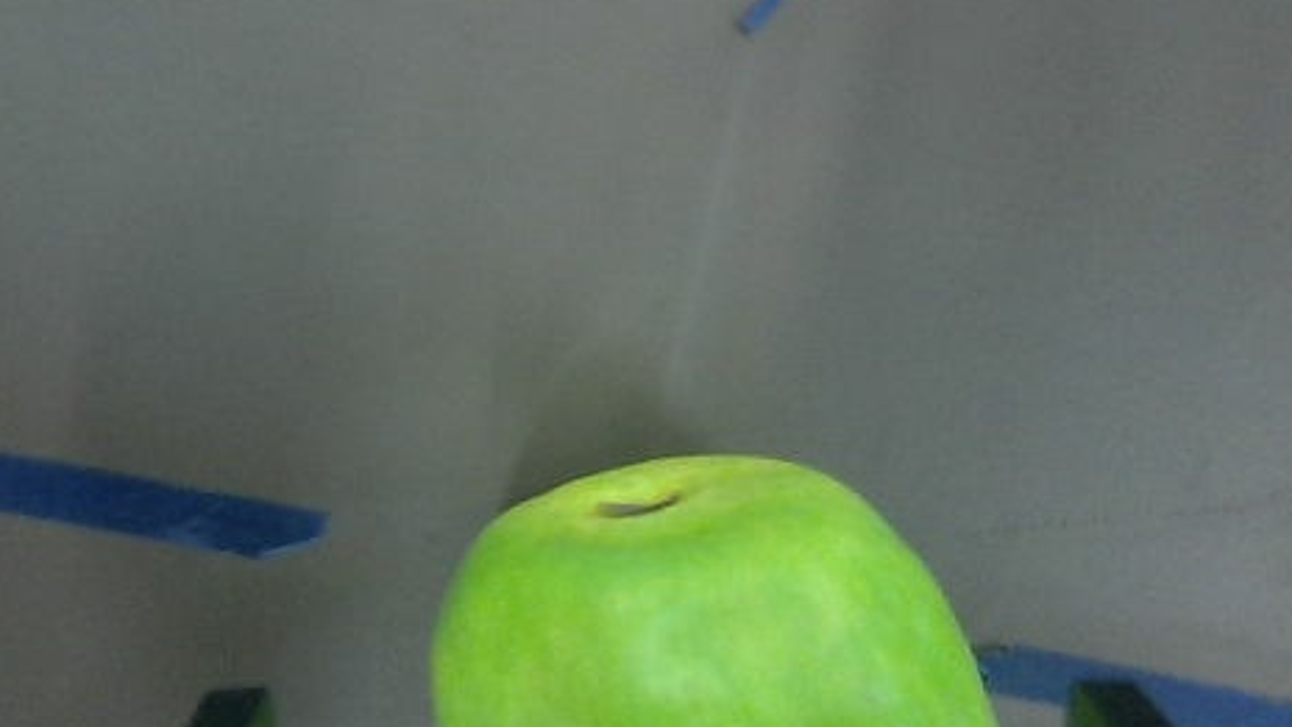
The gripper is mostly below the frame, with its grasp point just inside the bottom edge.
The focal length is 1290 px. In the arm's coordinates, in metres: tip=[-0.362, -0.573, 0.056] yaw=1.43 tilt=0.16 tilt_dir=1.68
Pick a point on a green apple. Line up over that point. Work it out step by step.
Green apple: pixel (722, 694)
Going straight down, the gripper lands at: (661, 716)
Gap right in the image: about 0.008 m
Gap up in the image: about 0.003 m
Image right, in the arm's axes = (cos(yaw), sin(yaw)) = (cos(1.43), sin(1.43)) = (0.140, 0.990)
Image up, in the arm's axes = (-sin(yaw), cos(yaw)) = (-0.990, 0.140)
Move = gap right * image right + gap up * image up = 0.008 * (0.140, 0.990) + 0.003 * (-0.990, 0.140) = (-0.002, 0.008) m
Target = tip + move = (-0.362, -0.573) + (-0.002, 0.008) = (-0.364, -0.565) m
Length of the move = sqrt((-0.002)^2 + 0.008^2) = 0.008 m
Lined up before the move (within 0.02 m)? 0.008 < 0.02, so yes
